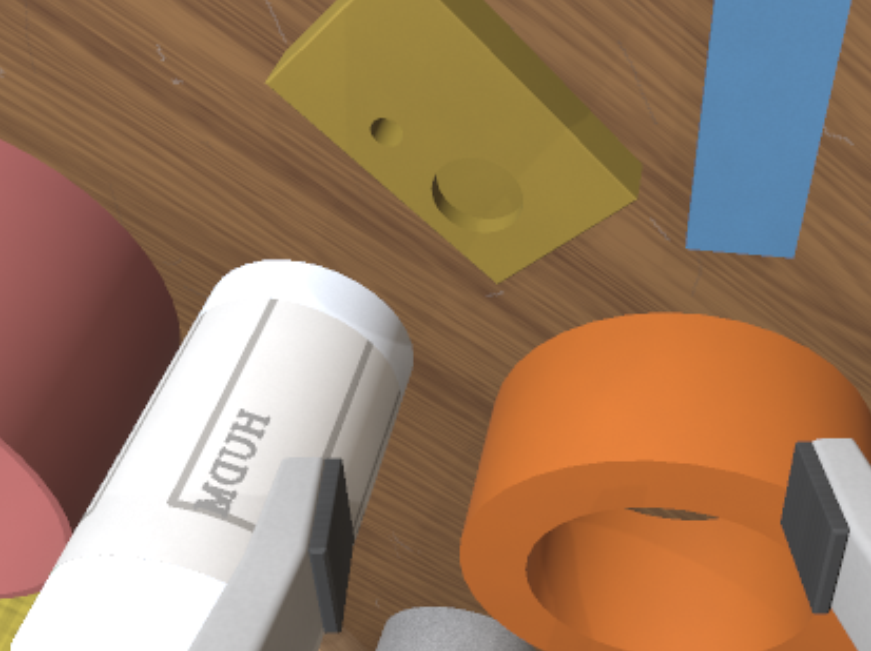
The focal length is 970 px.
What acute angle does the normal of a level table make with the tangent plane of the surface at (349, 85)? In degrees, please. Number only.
90

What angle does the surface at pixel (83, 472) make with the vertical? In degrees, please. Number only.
1

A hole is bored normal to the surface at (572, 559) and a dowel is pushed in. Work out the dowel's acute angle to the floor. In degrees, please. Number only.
0

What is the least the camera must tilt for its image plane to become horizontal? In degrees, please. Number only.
48

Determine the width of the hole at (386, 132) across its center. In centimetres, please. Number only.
0.7

